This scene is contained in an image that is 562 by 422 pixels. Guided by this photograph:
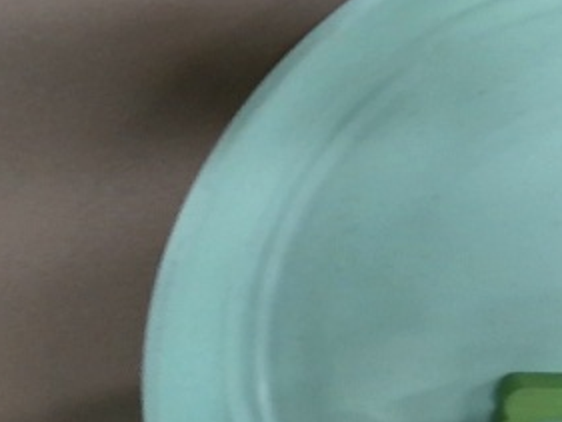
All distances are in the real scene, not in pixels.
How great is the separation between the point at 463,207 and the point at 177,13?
7.0 centimetres

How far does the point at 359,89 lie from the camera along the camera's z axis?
15.0 centimetres

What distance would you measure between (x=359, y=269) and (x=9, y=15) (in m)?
0.085

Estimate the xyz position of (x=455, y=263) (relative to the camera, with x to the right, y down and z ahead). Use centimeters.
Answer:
(3.9, 1.2, 16.8)

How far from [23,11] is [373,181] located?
2.97 inches

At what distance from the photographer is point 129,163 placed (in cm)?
17.0

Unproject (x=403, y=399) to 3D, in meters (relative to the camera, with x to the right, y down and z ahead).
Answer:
(0.028, 0.044, 0.177)

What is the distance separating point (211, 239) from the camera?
0.492ft

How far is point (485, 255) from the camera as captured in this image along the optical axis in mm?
167

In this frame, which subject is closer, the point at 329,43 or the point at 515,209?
the point at 329,43

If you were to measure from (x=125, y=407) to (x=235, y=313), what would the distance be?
0.139 feet

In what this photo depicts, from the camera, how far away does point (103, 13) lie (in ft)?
0.531

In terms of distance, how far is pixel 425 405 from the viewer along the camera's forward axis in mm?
177

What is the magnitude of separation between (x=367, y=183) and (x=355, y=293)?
25 millimetres

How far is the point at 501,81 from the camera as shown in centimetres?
15.6

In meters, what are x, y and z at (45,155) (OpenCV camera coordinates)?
(-0.047, -0.011, 0.170)

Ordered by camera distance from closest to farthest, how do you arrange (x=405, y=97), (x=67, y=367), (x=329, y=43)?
(x=329, y=43) → (x=405, y=97) → (x=67, y=367)

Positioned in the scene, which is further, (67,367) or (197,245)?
(67,367)

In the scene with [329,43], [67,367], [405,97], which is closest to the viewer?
[329,43]

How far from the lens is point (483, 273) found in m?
0.168

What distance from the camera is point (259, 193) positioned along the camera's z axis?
0.497 feet

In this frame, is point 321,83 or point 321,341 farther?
point 321,341
